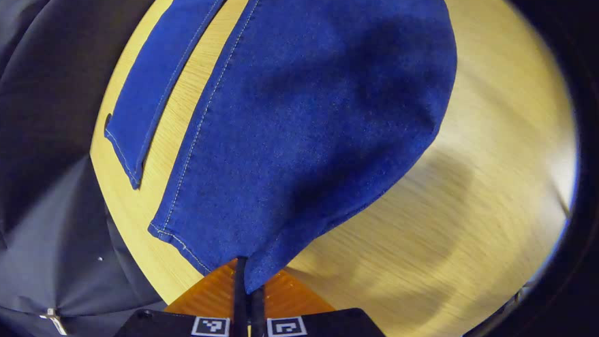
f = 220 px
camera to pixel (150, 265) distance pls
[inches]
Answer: 8.0 in
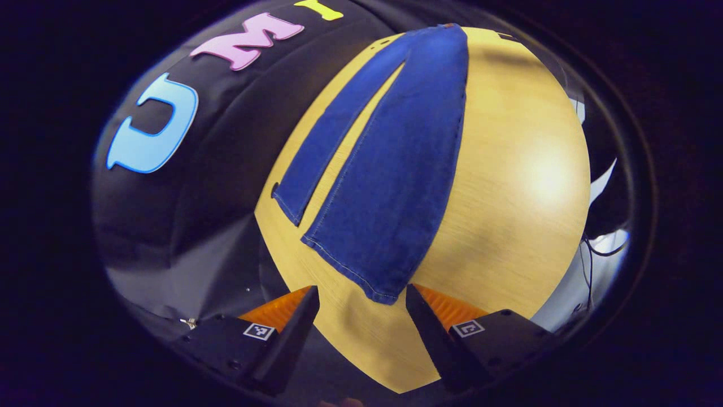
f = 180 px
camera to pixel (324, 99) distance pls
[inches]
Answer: 20.3 in
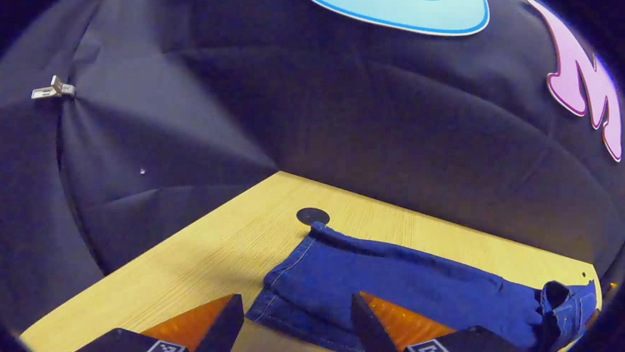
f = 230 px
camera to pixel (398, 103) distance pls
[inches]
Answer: 12.2 in
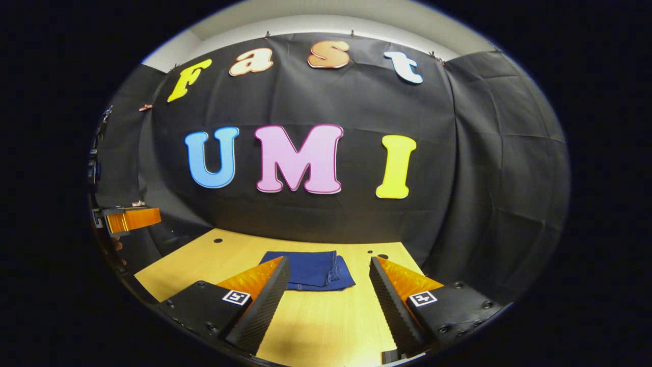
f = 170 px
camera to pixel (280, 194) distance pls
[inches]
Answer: 26.5 in
